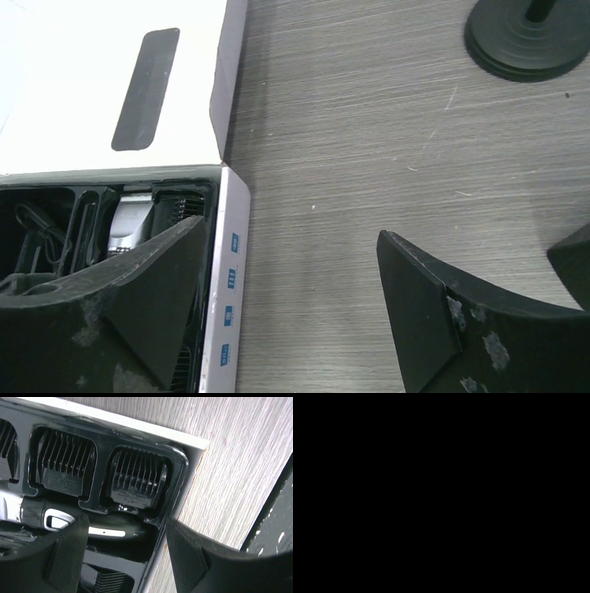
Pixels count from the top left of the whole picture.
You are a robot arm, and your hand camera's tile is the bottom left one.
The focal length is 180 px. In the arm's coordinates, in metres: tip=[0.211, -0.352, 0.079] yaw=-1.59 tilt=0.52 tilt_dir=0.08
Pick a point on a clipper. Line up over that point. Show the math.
Clipper: at (36, 512)
Going straight down, the gripper lands at: (127, 512)
Offset right in the image ≈ -0.083 m
Offset up in the image ≈ -0.001 m
Image right, in the arm's axes = (cos(yaw), sin(yaw)) = (cos(-1.59), sin(-1.59)) = (-0.019, -1.000)
Image up, in the arm's axes = (-sin(yaw), cos(yaw)) = (1.000, -0.019)
Move = offset right × image right + offset up × image up = -0.083 × (-0.019, -1.000) + (-0.001) × (1.000, -0.019) = (0.001, 0.083) m
Target = tip + move = (0.211, -0.352) + (0.001, 0.083) = (0.212, -0.269) m
Distance to move = √(0.001² + 0.083²) = 0.083 m
Lined up before the move (within 0.02 m)? 0.083 ≥ 0.02, so no
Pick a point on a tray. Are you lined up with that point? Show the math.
Tray: at (180, 481)
Going straight down, the gripper lands at: (127, 512)
Offset right in the image ≈ 0.042 m
Offset up in the image ≈ 0.031 m
Image right, in the arm's axes = (cos(yaw), sin(yaw)) = (cos(-1.59), sin(-1.59)) = (-0.019, -1.000)
Image up, in the arm's axes = (-sin(yaw), cos(yaw)) = (1.000, -0.019)
Move = offset right × image right + offset up × image up = 0.042 × (-0.019, -1.000) + 0.031 × (1.000, -0.019) = (0.030, -0.043) m
Target = tip + move = (0.211, -0.352) + (0.030, -0.043) = (0.241, -0.395) m
Distance to move = √(0.030² + (-0.043)²) = 0.052 m
Lined up (within 0.02 m)? 0.052 ≥ 0.02, so no
